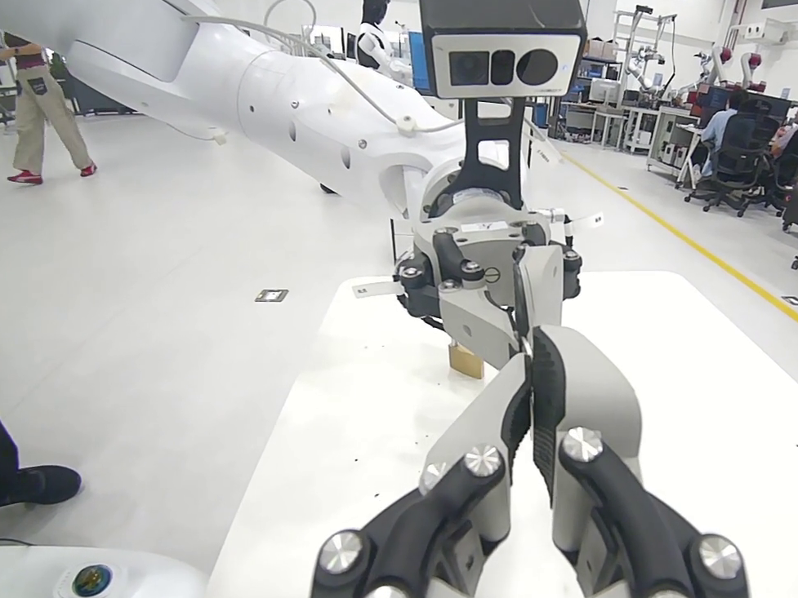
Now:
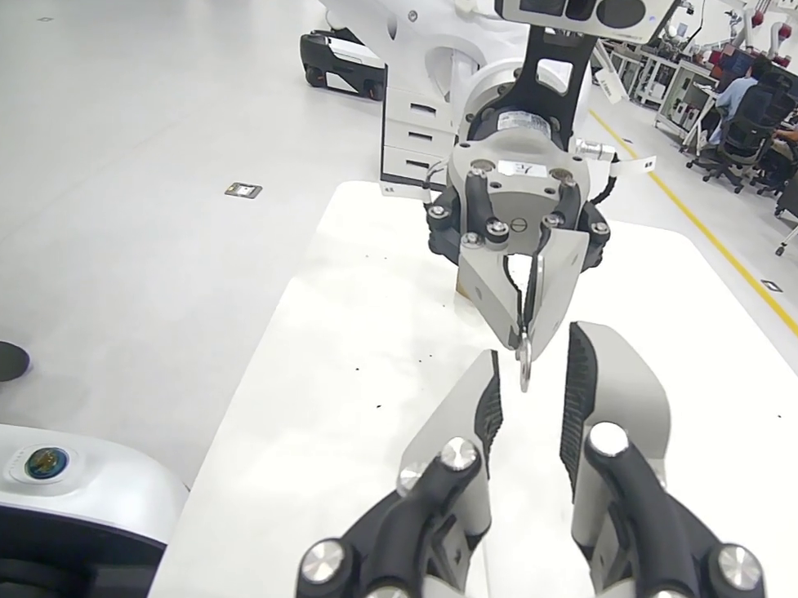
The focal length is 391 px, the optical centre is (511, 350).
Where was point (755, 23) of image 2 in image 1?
[724, 58]
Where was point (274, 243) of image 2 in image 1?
[299, 339]
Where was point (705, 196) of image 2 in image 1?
[708, 225]
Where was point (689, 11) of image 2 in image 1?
[661, 62]
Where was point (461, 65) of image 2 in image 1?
[411, 174]
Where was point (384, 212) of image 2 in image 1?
[376, 308]
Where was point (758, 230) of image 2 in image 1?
[769, 248]
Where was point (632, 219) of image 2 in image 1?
[639, 260]
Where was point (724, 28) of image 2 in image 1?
[696, 70]
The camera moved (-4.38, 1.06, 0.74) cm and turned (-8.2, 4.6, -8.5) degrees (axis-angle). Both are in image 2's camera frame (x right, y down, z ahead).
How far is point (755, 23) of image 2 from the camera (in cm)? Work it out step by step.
Same point in image 1: (724, 58)
Lens distortion: too large to triangulate
Depth by eye ≈ 491.4 cm
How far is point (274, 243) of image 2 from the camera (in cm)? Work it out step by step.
Same point in image 1: (299, 339)
Lens distortion: too large to triangulate
Depth by eye ≈ 141.6 cm
